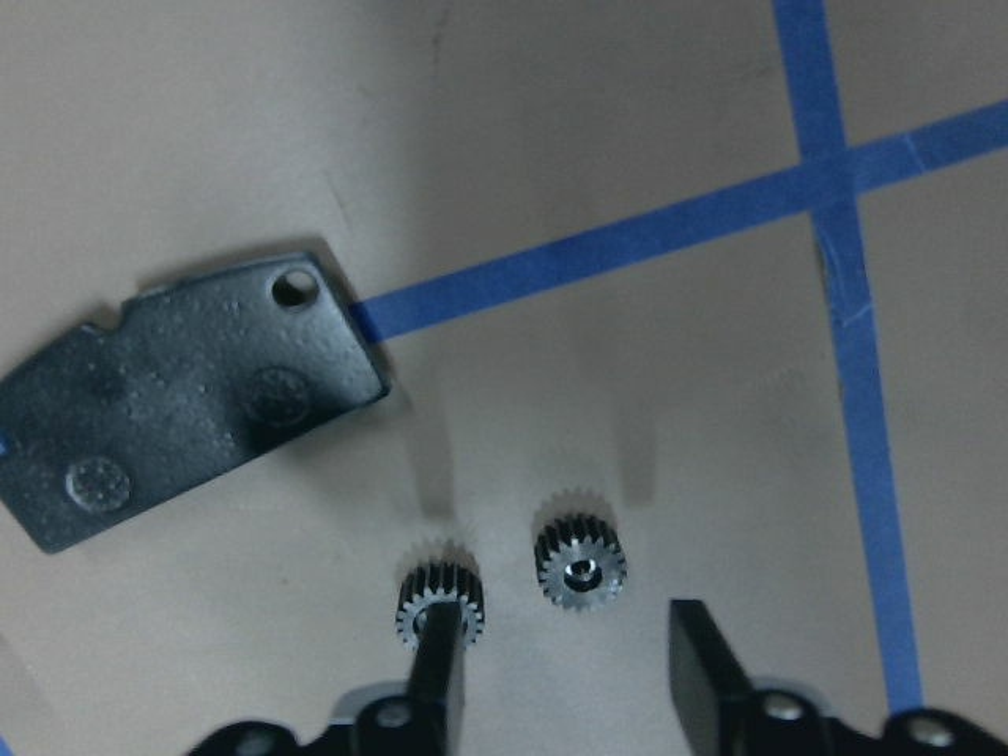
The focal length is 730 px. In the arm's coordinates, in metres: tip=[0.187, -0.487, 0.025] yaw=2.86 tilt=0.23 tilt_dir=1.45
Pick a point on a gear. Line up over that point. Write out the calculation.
Gear: at (578, 555)
Where the gripper would land: (555, 584)
Error right in the picture ≈ 0.006 m
Error up in the picture ≈ 0.008 m
Picture right, in the arm's axes = (cos(yaw), sin(yaw)) = (cos(2.86), sin(2.86)) = (-0.961, 0.278)
Picture up, in the arm's axes = (-sin(yaw), cos(yaw)) = (-0.278, -0.961)
Move = error right * picture right + error up * picture up = 0.006 * (-0.961, 0.278) + 0.008 * (-0.278, -0.961) = (-0.008, -0.006) m
Goal = tip + move = (0.187, -0.487) + (-0.008, -0.006) = (0.179, -0.493) m
Length of the move = sqrt((-0.008)^2 + (-0.006)^2) = 0.010 m
Lined up already (within 0.02 m)? 0.010 < 0.02, so yes
